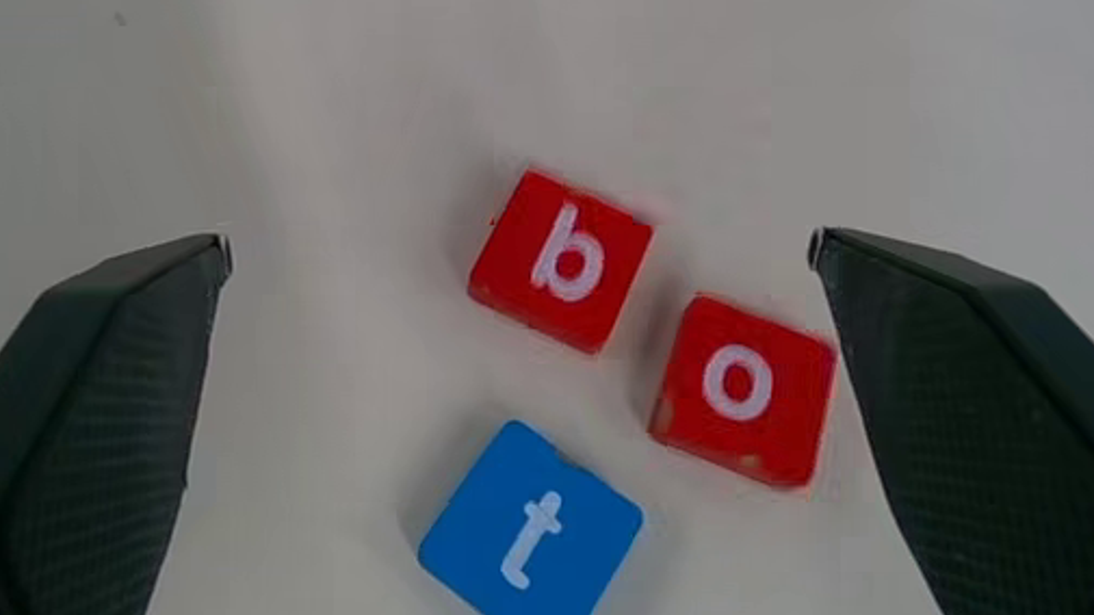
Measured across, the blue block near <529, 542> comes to 0.033 metres.
